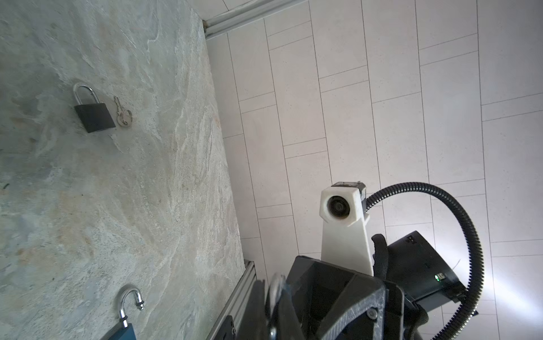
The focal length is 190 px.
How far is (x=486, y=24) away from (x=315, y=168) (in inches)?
19.73

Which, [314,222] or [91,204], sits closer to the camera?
[91,204]

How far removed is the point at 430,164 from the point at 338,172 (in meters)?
0.235

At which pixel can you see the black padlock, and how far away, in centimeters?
(94, 116), 22.3 centimeters

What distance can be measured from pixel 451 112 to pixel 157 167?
0.703 metres

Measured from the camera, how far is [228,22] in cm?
57.6

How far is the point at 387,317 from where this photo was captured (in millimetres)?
158

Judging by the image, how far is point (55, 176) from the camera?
190mm

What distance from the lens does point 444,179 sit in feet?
1.680

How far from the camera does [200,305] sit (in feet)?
1.231

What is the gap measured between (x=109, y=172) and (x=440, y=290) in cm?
40.0

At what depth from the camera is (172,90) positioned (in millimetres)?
379

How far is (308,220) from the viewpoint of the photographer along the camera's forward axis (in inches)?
24.25

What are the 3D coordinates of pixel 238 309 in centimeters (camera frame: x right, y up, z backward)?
(-6.3, -32.4, -51.4)

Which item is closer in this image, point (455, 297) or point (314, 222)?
point (455, 297)

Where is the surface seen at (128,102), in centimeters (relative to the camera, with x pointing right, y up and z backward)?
(-19.9, 11.0, -28.2)

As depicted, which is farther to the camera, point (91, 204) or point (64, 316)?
point (91, 204)

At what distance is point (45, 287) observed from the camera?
0.564ft
